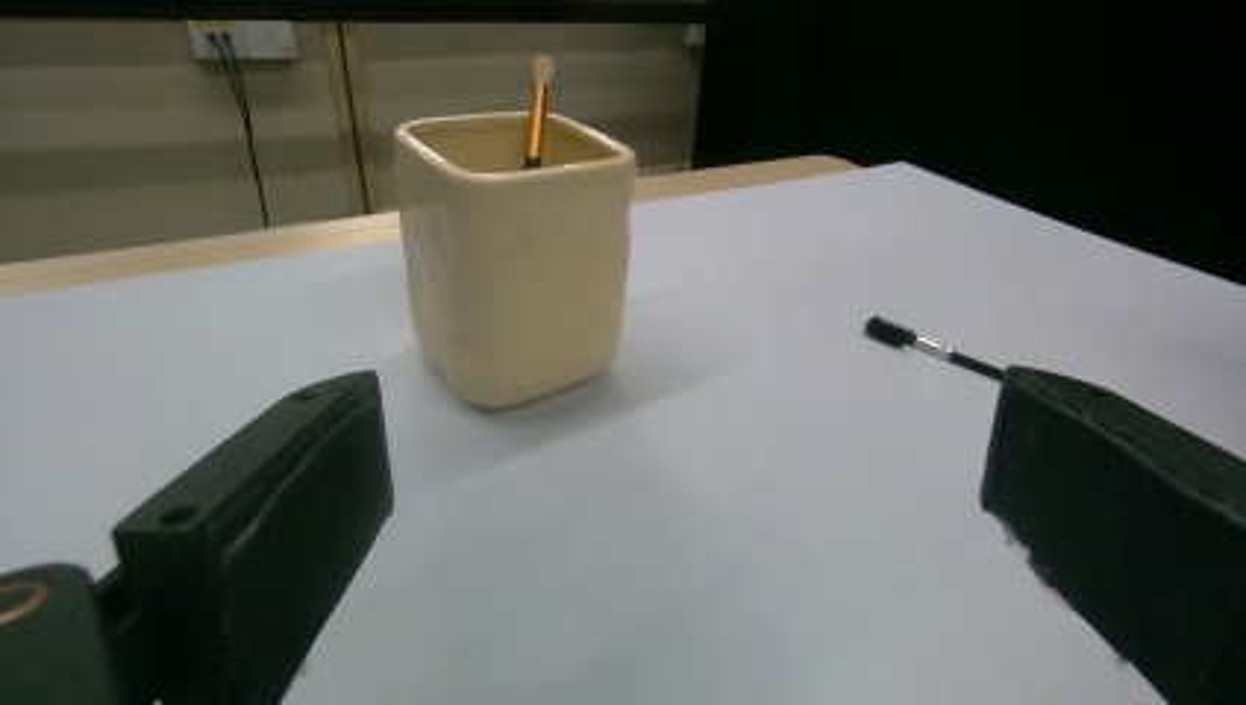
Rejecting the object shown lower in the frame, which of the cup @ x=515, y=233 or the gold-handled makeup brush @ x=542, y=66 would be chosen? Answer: The gold-handled makeup brush.
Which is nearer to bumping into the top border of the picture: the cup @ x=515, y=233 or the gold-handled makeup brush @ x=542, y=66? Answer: The gold-handled makeup brush.
